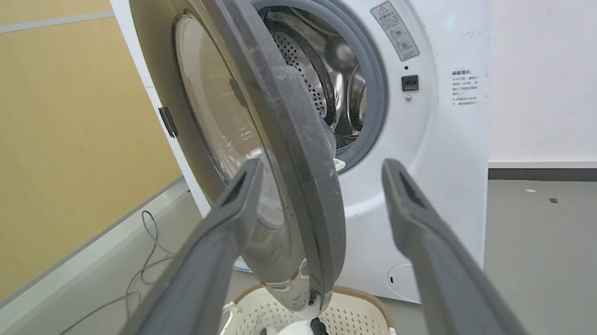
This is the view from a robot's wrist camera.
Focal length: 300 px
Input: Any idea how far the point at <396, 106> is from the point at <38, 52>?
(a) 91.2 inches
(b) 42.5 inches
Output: b
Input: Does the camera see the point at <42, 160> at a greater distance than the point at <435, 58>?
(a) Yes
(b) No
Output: a
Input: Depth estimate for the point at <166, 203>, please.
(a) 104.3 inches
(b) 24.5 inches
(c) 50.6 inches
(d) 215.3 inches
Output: c
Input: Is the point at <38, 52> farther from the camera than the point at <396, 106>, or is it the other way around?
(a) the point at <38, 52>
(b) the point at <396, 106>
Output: a
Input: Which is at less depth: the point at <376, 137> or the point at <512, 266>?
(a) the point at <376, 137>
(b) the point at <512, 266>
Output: a
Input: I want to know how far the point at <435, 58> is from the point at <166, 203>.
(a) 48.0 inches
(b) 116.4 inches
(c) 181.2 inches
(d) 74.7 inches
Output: a
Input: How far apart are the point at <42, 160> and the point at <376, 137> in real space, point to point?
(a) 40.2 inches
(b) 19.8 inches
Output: a
